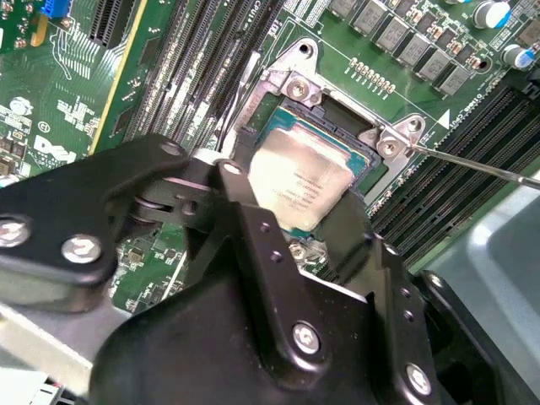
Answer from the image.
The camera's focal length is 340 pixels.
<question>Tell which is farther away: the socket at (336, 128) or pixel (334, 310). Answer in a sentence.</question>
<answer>Between the socket at (336, 128) and pixel (334, 310), the greater distance from the camera belongs to the socket at (336, 128).</answer>
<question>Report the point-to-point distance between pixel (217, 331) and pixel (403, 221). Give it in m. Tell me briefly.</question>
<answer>The 3D distance between pixel (217, 331) and pixel (403, 221) comes to 0.132 m.</answer>
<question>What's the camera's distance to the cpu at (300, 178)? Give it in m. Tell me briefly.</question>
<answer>The depth of the cpu at (300, 178) is 0.146 m.</answer>
